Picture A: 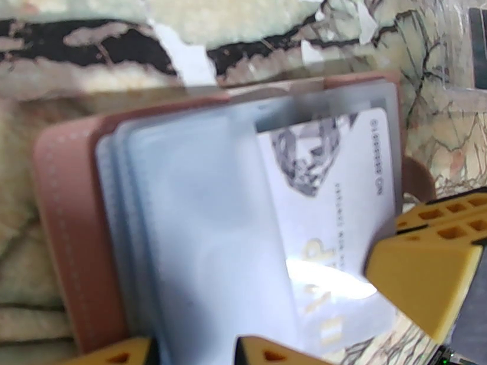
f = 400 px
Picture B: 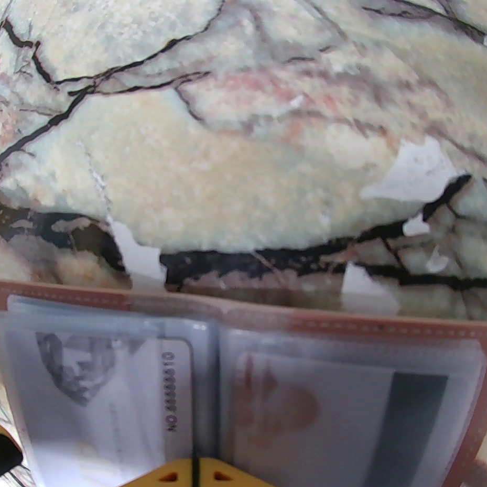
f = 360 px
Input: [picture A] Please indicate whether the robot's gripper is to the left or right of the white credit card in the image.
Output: left
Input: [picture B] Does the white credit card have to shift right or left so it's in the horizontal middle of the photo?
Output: right
